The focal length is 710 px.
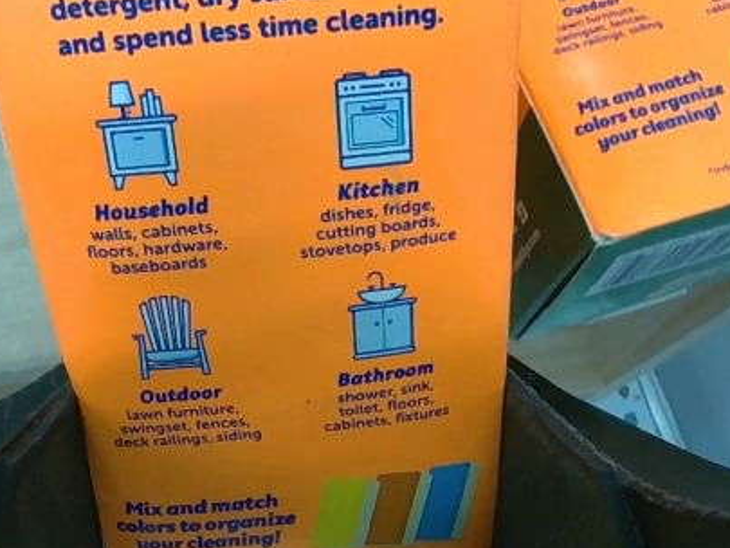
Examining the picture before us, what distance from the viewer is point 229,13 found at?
8.2cm

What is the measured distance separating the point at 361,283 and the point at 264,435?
1.12 inches

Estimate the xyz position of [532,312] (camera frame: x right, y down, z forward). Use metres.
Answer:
(0.037, 0.009, 0.163)

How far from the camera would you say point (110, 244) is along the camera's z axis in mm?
92

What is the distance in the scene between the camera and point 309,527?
11.4 centimetres

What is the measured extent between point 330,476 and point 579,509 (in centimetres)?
4.1

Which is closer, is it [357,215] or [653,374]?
[357,215]

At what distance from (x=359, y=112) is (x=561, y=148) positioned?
5.6 centimetres

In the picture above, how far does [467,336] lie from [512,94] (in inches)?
1.35

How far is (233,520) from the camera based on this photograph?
4.43 inches

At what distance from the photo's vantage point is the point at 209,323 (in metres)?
0.098

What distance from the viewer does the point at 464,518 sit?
0.117 metres

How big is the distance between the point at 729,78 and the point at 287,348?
0.098 meters

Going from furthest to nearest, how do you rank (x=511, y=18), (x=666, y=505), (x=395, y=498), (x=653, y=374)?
(x=653, y=374)
(x=395, y=498)
(x=511, y=18)
(x=666, y=505)

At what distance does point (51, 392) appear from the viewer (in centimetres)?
10.3

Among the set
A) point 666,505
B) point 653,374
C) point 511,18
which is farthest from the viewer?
point 653,374

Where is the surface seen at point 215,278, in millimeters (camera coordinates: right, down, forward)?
(-20, 1, 95)

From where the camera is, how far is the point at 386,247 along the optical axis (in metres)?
0.096

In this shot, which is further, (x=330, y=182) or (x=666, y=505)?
(x=330, y=182)

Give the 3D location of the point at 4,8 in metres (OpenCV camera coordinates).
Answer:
(-0.043, -0.031, 0.080)

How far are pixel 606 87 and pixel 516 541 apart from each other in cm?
8.3

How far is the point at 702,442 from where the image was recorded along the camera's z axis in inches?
24.04

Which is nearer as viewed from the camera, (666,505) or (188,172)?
(666,505)
